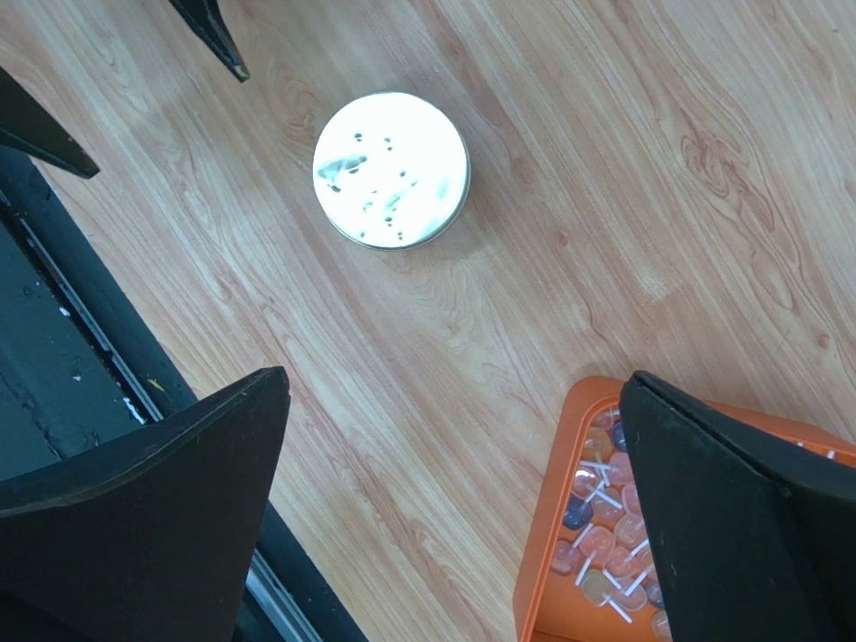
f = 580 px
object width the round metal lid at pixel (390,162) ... 3.1 in.
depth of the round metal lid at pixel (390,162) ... 11.3 in.
